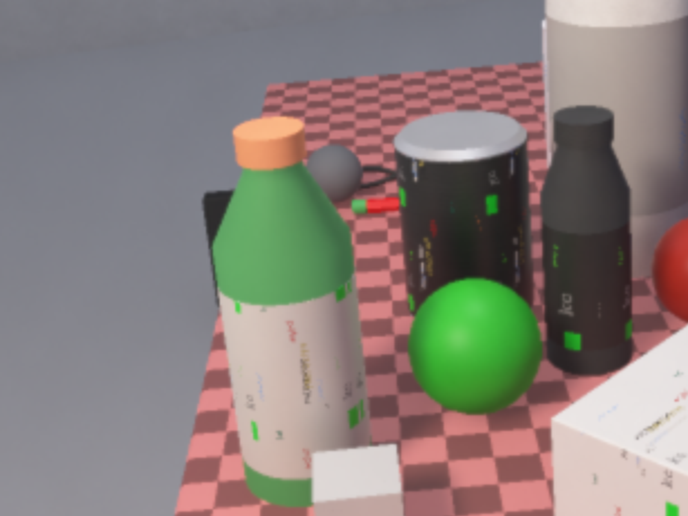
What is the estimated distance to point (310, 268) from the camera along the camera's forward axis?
0.543 meters

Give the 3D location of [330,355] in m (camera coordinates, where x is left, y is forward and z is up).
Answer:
(0.006, 0.563, -0.042)

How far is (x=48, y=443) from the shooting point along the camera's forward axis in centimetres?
186.9

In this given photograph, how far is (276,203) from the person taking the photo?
0.542 meters

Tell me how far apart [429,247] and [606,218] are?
0.111 metres

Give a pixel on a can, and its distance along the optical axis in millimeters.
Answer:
(465,203), 683 millimeters

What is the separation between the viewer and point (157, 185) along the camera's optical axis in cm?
278.7

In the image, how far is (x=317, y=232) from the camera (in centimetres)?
54.6

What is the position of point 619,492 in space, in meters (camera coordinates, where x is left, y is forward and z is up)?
(-0.102, 0.476, -0.087)

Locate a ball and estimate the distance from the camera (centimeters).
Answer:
(476, 346), 60.5 centimeters

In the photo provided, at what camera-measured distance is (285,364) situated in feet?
1.833

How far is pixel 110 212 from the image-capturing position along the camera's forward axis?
266.8 centimetres

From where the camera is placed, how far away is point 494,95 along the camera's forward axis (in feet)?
3.659
